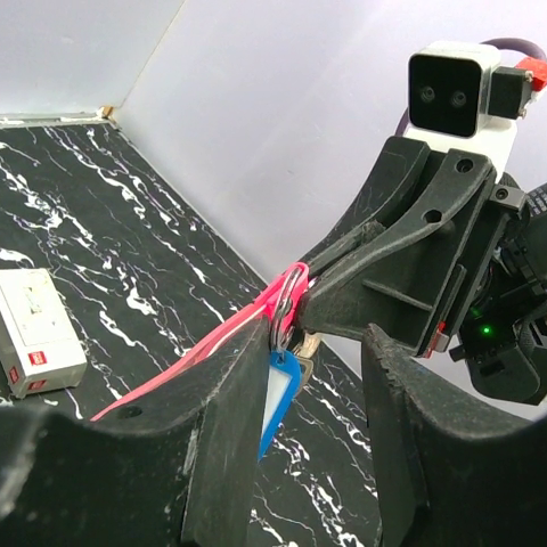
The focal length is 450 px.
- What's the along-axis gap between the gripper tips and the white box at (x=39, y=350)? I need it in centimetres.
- 11.2 centimeters
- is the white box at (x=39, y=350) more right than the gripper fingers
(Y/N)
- N
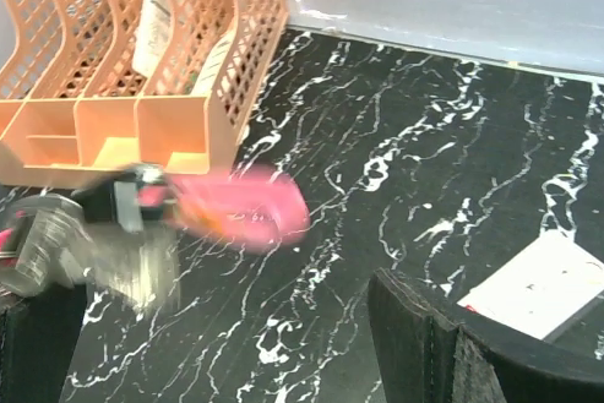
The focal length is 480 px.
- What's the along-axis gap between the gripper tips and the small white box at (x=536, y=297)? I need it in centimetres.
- 8.8 centimeters
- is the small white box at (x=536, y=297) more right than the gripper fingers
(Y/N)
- Y
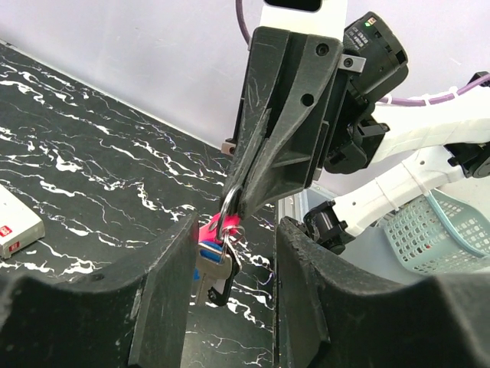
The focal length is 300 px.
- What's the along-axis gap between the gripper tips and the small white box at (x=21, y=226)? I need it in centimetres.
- 11.7 centimeters
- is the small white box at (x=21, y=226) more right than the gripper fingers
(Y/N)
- N
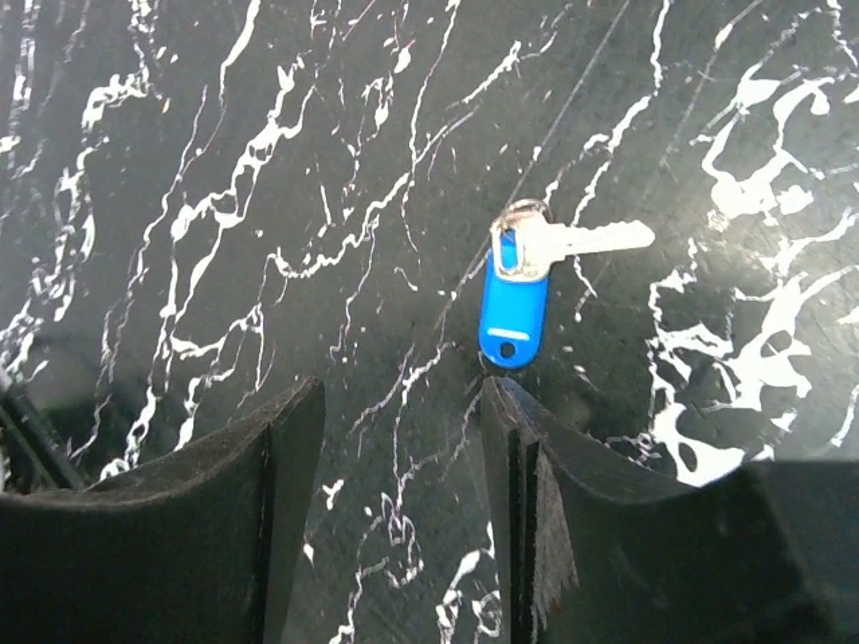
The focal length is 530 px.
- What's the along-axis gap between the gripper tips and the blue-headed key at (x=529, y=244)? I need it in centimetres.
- 5.5 centimeters
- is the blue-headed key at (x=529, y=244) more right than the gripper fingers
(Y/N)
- Y
